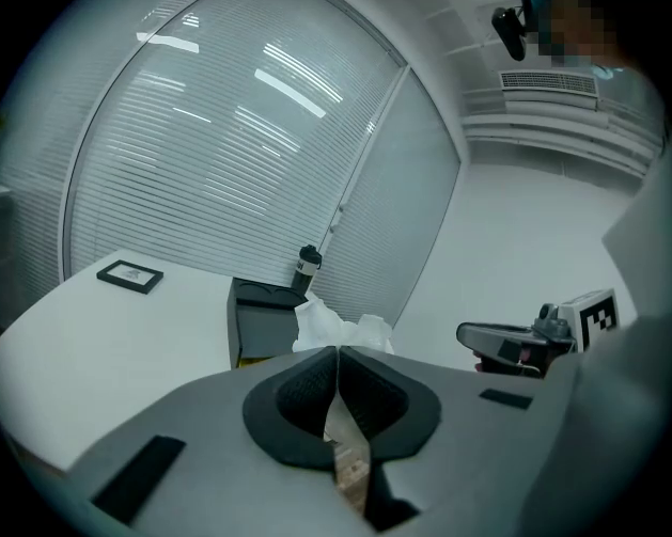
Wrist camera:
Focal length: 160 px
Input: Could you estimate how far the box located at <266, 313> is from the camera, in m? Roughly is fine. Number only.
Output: 0.32
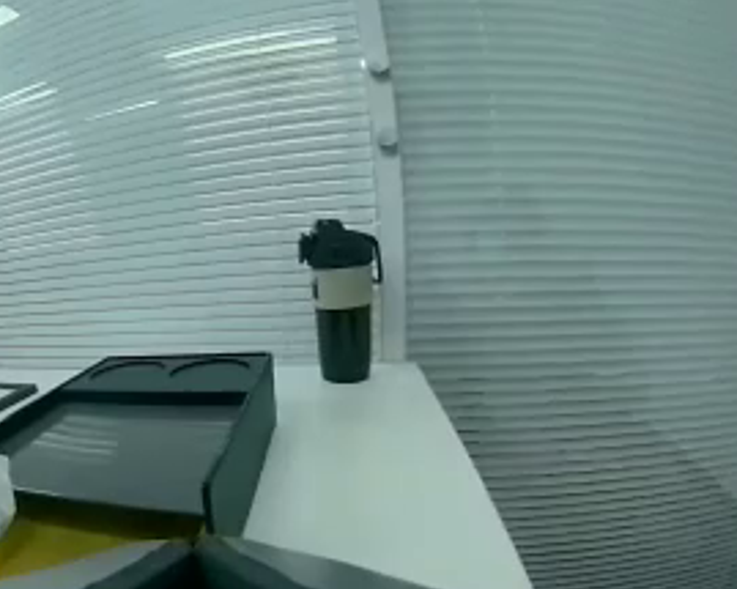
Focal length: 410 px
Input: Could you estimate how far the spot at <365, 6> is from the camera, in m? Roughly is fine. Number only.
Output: 0.55
